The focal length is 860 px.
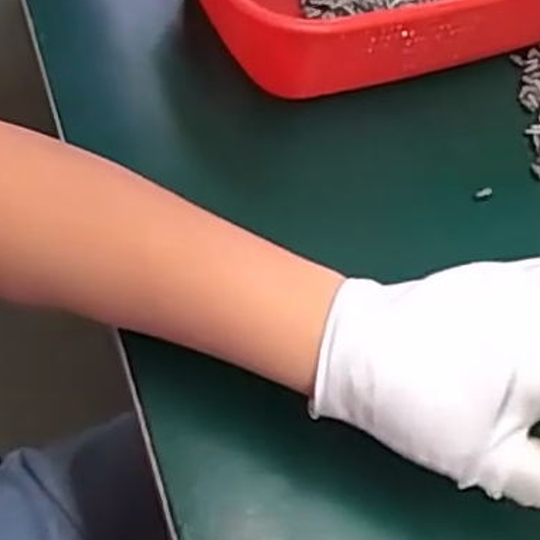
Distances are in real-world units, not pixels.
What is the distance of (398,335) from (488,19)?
0.228 m

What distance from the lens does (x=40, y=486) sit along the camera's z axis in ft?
1.827

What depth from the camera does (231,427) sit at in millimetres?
399

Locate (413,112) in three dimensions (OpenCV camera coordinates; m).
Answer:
(0.087, -0.095, 0.514)

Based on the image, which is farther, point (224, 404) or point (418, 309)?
point (224, 404)

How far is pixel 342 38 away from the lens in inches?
17.40

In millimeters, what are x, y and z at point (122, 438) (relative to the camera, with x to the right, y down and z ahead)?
(-96, 110, 572)

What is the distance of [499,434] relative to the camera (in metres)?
0.313

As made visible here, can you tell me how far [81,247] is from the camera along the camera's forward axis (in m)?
0.358

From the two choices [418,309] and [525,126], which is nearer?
[418,309]

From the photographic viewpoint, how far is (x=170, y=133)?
561 millimetres

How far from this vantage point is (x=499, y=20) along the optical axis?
0.474 meters

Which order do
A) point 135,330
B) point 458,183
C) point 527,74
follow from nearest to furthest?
point 135,330
point 458,183
point 527,74

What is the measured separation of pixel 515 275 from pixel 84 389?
0.674 meters

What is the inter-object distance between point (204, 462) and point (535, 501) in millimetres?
149

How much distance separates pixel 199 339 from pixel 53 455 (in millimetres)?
273

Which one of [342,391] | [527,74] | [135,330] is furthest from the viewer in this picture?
[527,74]

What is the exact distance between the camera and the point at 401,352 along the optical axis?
32.0cm

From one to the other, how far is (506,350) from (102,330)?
0.664 m

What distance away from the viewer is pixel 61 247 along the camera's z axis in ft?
1.186

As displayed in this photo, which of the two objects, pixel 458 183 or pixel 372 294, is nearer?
pixel 372 294

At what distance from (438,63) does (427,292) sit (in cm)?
21.2

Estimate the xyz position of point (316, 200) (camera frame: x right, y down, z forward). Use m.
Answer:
(0.028, -0.041, 0.506)
